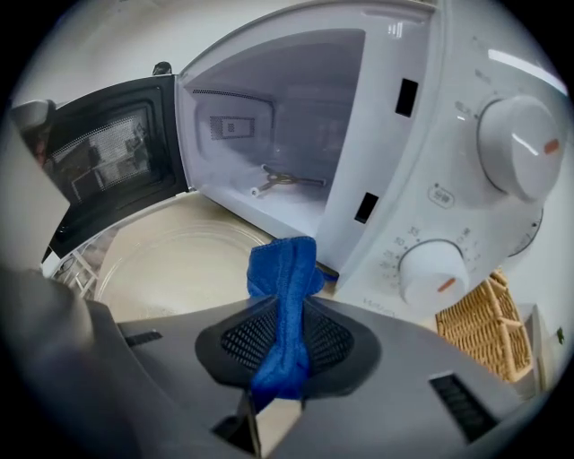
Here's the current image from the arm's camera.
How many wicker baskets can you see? Just one
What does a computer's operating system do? It manages the computer's hardware and lets other programs run on it.
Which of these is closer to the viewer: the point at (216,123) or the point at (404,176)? point at (404,176)
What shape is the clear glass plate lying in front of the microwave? Round and flat
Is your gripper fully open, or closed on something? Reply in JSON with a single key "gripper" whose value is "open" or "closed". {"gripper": "closed"}
